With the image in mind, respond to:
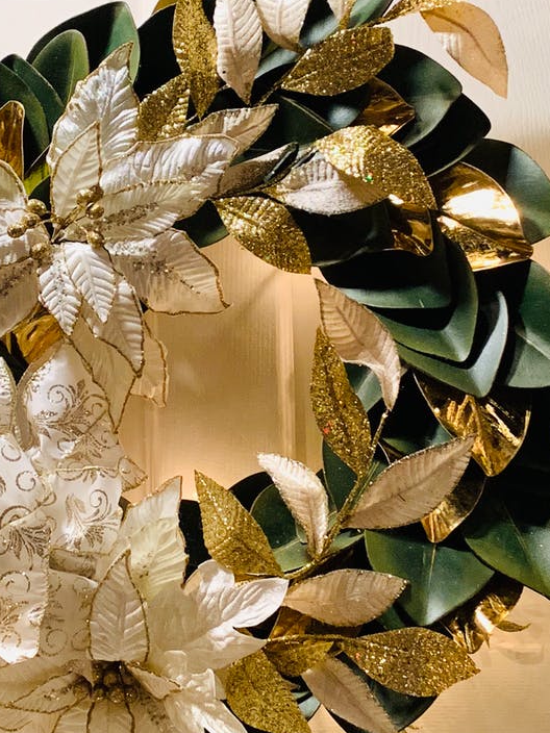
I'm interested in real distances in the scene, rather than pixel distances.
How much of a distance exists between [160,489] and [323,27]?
36 cm

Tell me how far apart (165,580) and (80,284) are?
0.65ft

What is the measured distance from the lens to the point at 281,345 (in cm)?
89

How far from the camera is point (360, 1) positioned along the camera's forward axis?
0.78 meters

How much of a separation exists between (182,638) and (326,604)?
107mm

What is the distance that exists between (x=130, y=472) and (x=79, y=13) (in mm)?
430

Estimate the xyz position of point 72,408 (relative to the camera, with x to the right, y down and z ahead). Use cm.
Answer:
(-13, 3, 70)

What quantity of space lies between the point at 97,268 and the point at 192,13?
0.21 metres

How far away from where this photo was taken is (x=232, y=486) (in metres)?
0.85

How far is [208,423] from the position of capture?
2.89ft

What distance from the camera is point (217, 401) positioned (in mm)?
883

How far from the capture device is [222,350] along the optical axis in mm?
889

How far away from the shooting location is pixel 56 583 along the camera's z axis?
26.5 inches

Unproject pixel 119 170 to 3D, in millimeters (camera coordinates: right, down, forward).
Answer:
(-102, -129, 691)

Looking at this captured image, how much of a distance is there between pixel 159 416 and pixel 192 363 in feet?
0.17

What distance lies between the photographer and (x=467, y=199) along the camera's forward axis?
77 cm

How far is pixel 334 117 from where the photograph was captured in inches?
30.1

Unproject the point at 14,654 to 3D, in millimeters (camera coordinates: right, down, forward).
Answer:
(-164, 181, 671)
